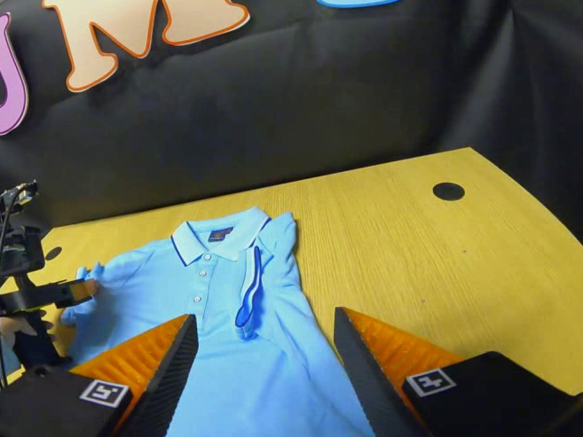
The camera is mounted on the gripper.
Query: Report the depth difference of the spot at pixel x=478, y=66 with respect to the wooden table at x=491, y=269. Reply in plain English.
Result: The depth of the spot at pixel x=478, y=66 exceeds that of the wooden table at x=491, y=269 by 15.2 centimeters.
Query: Out of the spot at pixel x=339, y=390 and the spot at pixel x=209, y=58, which one is the farther away? Reply in plain English.
Result: Comparing the spot at pixel x=209, y=58 and the spot at pixel x=339, y=390, the more distant object is the spot at pixel x=209, y=58.
Query: Determine whether the spot at pixel x=231, y=48 or the spot at pixel x=321, y=86 is closer to the camera. Reply in plain English.
Result: In the comparison between the spot at pixel x=231, y=48 and the spot at pixel x=321, y=86, the closer to the camera is the spot at pixel x=231, y=48.
Query: What distance is there between the spot at pixel x=478, y=66 and the wooden table at x=491, y=269? Reply in plain English.
Result: The wooden table at x=491, y=269 lies at a distance from the spot at pixel x=478, y=66 of about 49.7 centimeters.
Query: Quick sanity check: the spot at pixel x=306, y=75 more than 20 centimeters out from the camera? Reply YES or NO.
Result: YES
Query: Please report the distance between the lens and the spot at pixel x=162, y=233. Reply in plain English.
Result: The spot at pixel x=162, y=233 has a depth from the camera of 47.1 centimeters.
Query: Please compute the straight-line distance between the spot at pixel x=306, y=75 and the spot at pixel x=162, y=233. Reply in plain English.
Result: From the spot at pixel x=306, y=75 to the spot at pixel x=162, y=233 it is 40.0 centimeters.
Query: How far does the spot at pixel x=339, y=390 sit from the spot at pixel x=321, y=86? Reply in plain English.
Result: distance from the spot at pixel x=321, y=86 to the spot at pixel x=339, y=390 is roughly 47.9 centimeters
